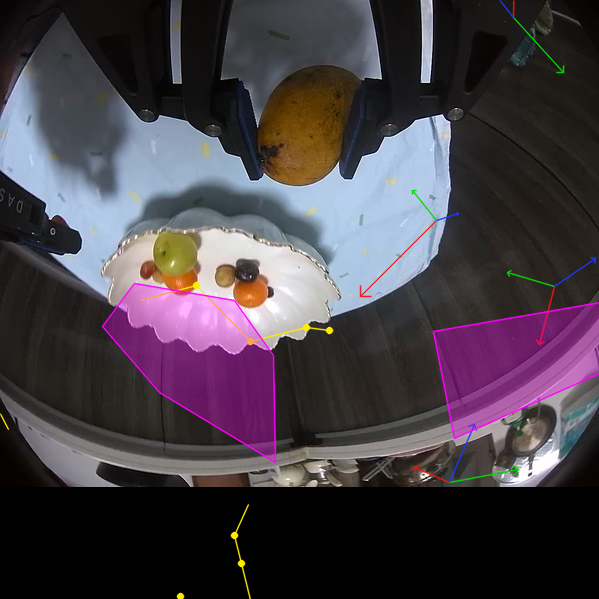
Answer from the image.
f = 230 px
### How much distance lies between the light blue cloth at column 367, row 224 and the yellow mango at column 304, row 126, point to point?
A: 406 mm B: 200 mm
B

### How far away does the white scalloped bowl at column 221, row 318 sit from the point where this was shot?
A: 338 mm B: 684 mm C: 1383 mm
A

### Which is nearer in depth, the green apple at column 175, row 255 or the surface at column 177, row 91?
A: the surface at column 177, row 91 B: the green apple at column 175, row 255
A

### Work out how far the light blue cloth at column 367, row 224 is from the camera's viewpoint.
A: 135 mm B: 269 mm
B

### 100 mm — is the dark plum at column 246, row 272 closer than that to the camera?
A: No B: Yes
A

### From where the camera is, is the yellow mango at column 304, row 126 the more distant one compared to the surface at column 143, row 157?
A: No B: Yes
A

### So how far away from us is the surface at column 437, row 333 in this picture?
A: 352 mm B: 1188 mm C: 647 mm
A

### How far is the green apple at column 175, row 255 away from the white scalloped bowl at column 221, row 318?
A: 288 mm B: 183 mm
B

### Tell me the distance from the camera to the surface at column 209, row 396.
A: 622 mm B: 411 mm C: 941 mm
B

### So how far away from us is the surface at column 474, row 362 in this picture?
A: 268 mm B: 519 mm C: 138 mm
A

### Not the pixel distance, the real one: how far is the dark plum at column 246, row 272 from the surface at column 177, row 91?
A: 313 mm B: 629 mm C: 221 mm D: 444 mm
C

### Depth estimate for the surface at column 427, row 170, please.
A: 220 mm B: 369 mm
A

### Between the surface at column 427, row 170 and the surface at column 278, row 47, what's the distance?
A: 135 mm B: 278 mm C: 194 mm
C

